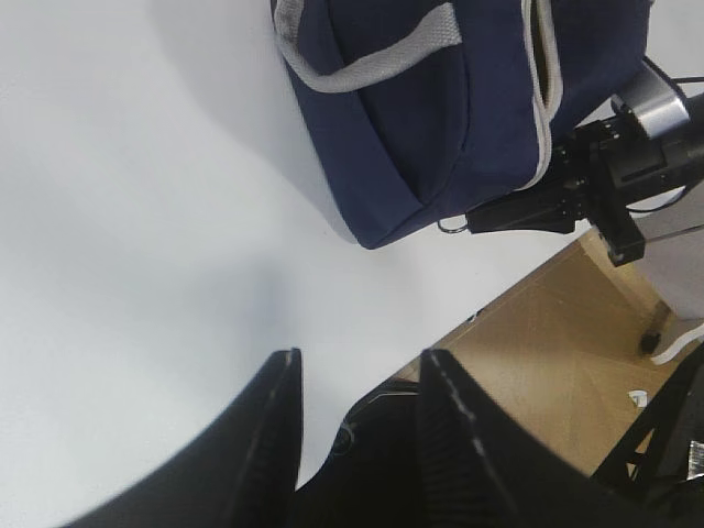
### is pixel [348, 315] nearer to camera compared to pixel [80, 398]
(Y/N)
N

### Estimate the camera's range to pixel [479, 504].
0.072 m

### Estimate the distance from the camera to pixel [562, 427].
1.387 m

### Pixel [563, 411] vs pixel [89, 414], which is nearer the lens?
pixel [89, 414]

### Please report the distance between the lens and pixel [594, 447].
1.402 m

